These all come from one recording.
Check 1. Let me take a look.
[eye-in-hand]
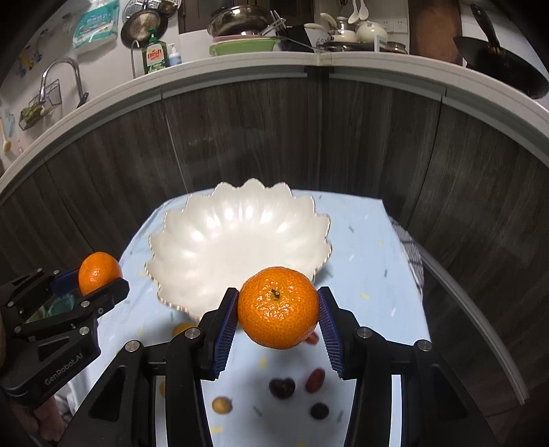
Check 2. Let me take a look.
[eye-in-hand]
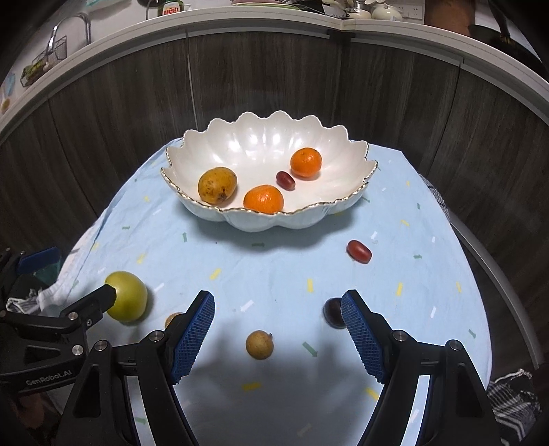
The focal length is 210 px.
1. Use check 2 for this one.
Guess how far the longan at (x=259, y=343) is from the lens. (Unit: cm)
Approx. 14 centimeters
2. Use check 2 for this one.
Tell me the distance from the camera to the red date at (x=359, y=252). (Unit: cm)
Approx. 21 centimeters
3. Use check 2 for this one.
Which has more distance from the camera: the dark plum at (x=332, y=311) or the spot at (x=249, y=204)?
The spot at (x=249, y=204)
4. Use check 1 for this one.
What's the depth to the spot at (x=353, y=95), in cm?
Approx. 41 centimeters
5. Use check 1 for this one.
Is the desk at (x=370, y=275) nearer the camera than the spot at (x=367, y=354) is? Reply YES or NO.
NO
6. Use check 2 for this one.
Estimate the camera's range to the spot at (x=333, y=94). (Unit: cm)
Approx. 55 centimeters
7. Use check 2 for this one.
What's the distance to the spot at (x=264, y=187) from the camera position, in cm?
Approx. 23 centimeters
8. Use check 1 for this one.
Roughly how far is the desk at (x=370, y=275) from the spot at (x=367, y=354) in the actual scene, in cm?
Approx. 27 centimeters
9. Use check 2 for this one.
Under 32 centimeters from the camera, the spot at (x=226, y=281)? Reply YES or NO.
YES
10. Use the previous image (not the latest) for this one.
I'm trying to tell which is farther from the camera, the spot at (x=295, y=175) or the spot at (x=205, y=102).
The spot at (x=295, y=175)
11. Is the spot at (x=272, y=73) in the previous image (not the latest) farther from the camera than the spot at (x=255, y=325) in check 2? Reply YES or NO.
YES
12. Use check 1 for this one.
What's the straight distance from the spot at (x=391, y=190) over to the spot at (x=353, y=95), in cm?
Approx. 25 centimeters
